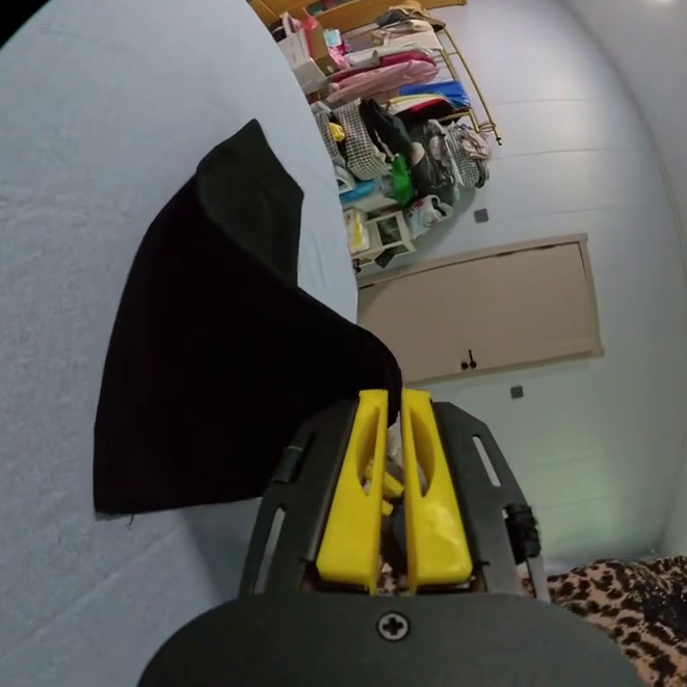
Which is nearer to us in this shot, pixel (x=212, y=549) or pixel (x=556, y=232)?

pixel (x=212, y=549)

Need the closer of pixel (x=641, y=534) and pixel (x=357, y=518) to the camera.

pixel (x=357, y=518)

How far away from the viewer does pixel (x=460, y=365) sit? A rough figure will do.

approx. 2.4 m

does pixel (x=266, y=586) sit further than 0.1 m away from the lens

no

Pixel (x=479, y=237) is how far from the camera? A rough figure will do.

approx. 2.2 m

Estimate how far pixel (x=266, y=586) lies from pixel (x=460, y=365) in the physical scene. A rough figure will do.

approx. 2.6 m

